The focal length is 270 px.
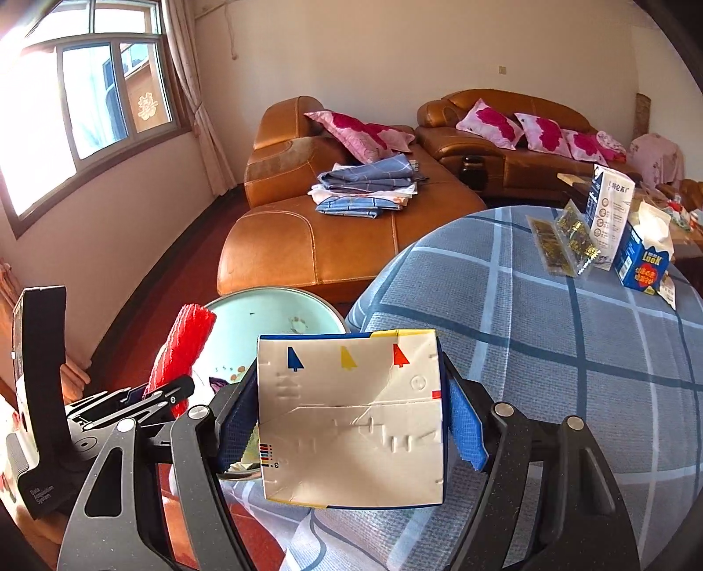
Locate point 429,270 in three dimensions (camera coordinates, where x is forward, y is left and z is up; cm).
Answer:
(27.7, -8.6, 1.9)

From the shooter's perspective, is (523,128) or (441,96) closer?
(523,128)

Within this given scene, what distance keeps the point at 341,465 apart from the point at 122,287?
5.875 ft

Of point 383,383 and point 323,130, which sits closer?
point 383,383

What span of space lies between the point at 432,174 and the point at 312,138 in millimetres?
599

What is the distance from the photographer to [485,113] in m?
1.634

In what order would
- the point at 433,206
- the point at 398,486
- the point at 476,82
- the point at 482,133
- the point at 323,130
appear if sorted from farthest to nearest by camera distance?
the point at 476,82
the point at 482,133
the point at 323,130
the point at 433,206
the point at 398,486

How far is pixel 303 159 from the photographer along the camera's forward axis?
109.3 centimetres

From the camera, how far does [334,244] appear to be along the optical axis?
0.846m

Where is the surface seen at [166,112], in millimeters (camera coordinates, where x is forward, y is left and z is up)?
(1609, 1596, 1554)

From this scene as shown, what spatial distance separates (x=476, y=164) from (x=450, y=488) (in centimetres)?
185.5

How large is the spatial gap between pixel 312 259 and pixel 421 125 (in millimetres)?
1997

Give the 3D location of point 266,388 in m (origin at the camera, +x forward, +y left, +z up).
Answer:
(0.092, 0.030, -0.037)

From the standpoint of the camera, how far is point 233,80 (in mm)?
1839

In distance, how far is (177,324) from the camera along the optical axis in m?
0.210

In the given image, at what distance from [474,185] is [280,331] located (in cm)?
173.9

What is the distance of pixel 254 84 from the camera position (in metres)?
1.896

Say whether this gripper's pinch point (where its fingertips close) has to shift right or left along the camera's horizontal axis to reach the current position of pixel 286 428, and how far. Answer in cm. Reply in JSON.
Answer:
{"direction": "left", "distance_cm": 2.3}

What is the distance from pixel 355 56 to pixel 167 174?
6.196 ft

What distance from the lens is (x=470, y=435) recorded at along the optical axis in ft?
0.226

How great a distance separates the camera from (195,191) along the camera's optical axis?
6.607 feet

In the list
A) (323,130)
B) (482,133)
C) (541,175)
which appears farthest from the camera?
(482,133)

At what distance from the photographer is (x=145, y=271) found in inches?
56.99

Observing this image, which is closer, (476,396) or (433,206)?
(476,396)

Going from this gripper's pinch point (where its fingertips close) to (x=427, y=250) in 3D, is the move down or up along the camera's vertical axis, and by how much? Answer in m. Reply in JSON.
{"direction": "up", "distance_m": 0.080}

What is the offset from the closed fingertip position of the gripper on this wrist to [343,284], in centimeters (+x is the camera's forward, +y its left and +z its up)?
(69.6, 1.4, 4.8)

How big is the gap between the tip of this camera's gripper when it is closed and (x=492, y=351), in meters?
0.138
